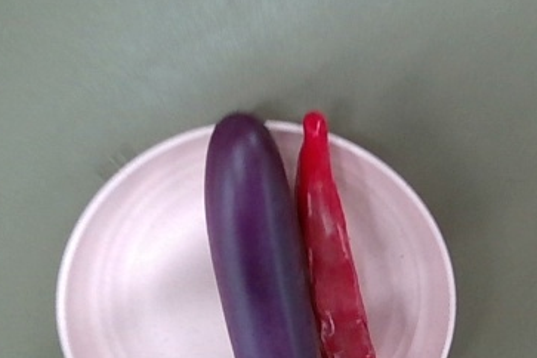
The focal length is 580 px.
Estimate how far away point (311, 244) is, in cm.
27.6
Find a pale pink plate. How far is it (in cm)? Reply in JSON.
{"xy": [141, 326], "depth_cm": 30.7}
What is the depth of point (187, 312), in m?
0.308
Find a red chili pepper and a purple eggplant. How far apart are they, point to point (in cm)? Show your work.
Red chili pepper: pixel (348, 355), depth ≈ 28.7 cm
Purple eggplant: pixel (259, 262), depth ≈ 25.1 cm
Offset across the image ≈ 6.4 cm
Depth offset = 28.7 − 25.1 = 3.6 cm
Total distance = √(offset across the image² + depth offset²) = √(6.4² + 3.6²) = 7.3 cm
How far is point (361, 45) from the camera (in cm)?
28.3
